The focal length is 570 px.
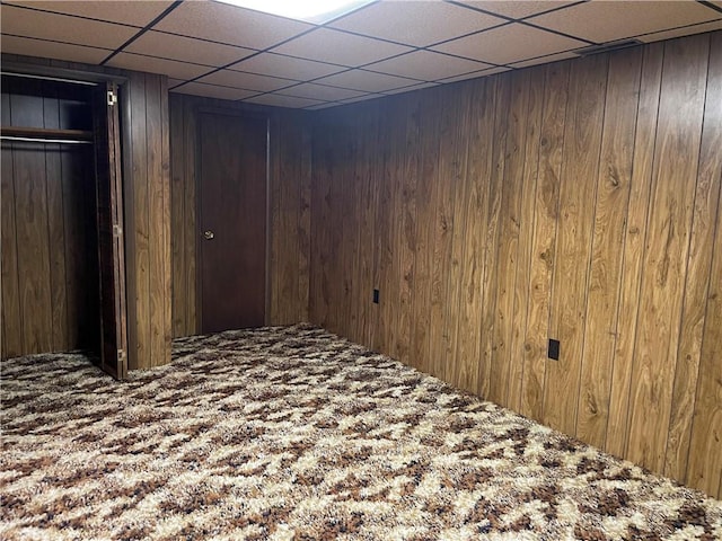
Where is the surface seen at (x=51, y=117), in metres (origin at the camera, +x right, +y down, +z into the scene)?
(-2.28, -1.13, 4.18)

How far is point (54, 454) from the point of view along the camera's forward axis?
9.20 ft

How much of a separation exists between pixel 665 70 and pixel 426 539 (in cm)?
238

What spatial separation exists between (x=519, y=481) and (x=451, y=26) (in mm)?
2119

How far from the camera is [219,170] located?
16.8 ft

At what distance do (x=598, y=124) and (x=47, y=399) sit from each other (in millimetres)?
3587

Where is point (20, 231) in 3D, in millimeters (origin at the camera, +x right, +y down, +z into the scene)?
(-2526, -289, 4211)

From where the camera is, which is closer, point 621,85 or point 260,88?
point 621,85

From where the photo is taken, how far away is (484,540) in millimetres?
2236

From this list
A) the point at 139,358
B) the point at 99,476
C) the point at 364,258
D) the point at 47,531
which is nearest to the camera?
the point at 47,531

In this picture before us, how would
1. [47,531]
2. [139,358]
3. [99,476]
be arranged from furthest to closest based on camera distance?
[139,358] → [99,476] → [47,531]

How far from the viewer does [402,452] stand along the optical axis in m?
2.96

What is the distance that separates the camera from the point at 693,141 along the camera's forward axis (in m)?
2.60

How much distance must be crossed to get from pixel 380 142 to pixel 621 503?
3082 millimetres

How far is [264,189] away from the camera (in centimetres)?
539

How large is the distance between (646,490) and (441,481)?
95 centimetres

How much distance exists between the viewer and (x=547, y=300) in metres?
3.33

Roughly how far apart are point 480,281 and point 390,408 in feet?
3.34

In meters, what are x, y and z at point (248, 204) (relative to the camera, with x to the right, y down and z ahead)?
(-1.05, -0.62, 5.32)

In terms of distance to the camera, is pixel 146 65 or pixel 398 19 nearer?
pixel 398 19

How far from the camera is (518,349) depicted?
3525 millimetres

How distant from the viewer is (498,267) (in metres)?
3.63

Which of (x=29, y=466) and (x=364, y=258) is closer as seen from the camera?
(x=29, y=466)
